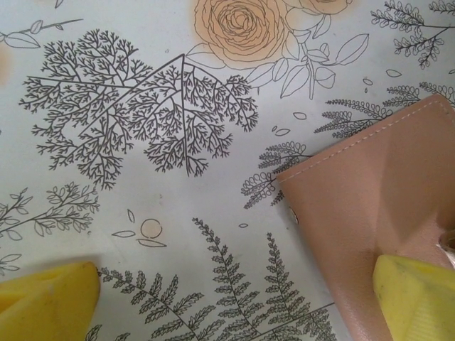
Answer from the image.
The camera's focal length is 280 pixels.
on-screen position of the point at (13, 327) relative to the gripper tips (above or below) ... Below.
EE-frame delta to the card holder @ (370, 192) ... 2.0 inches right, 0.7 inches up, 0.9 inches forward.
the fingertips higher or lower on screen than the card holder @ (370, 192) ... Lower.
